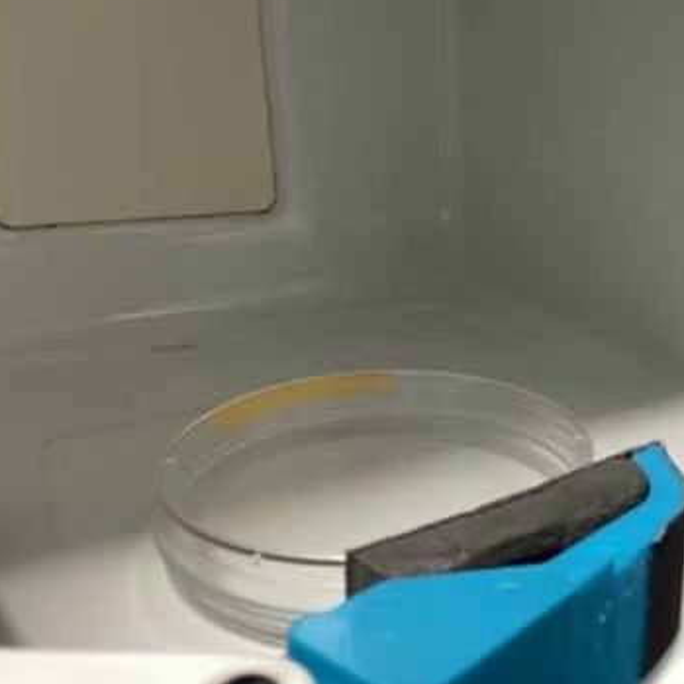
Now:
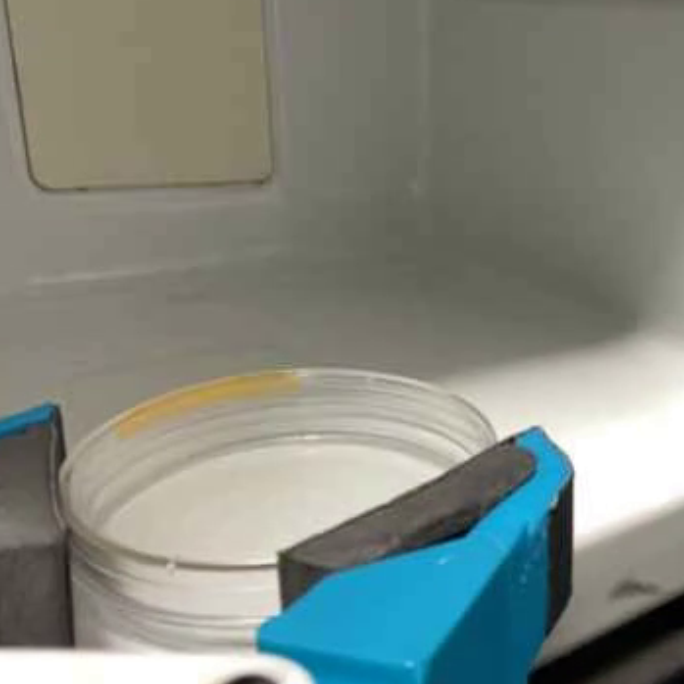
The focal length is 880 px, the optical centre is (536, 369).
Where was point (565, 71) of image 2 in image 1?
[610, 71]
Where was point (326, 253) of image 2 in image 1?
[339, 294]
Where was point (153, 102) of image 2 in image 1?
[132, 125]
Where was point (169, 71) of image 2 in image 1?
[150, 88]
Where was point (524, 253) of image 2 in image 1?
[566, 291]
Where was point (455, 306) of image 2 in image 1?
[480, 358]
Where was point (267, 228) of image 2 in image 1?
[270, 267]
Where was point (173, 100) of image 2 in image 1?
[155, 122]
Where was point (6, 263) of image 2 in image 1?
out of view
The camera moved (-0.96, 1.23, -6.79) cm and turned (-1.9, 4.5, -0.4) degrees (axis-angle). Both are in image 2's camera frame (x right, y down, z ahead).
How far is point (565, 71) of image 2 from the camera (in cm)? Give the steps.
In image 1: (610, 71)
Lens distortion: small
With the camera's turn undone = (610, 71) rotated by (1.9, -4.5, 0.4) degrees = (543, 40)
Parallax in y = 40 - 71 = -31 px
Pixels from centre = 40 - 369 = -329 px
Depth = (focal length * move down - pixels from centre * move ahead) / parallax = (880 * 1.23 - (-329) * (-6.79)) / (-31) = (1082.4 - 2233.91) / (-31) = -1151.51 / (-31) = 37.1 cm
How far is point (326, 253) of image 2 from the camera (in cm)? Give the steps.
In image 1: (339, 294)
Lens distortion: small
With the camera's turn undone = (339, 294) rotated by (1.9, -4.5, 0.4) degrees = (265, 261)
Parallax in x = 265 - 326 = -61 px
Pixels from centre = 265 - 536 = -271 px
Depth = (focal length * move right - pixels from centre * move ahead) / parallax = (880 * (-0.96) - (-271) * (-6.79)) / (-61) = (-844.8 - 1840.09) / (-61) = -2684.89 / (-61) = 44.0 cm
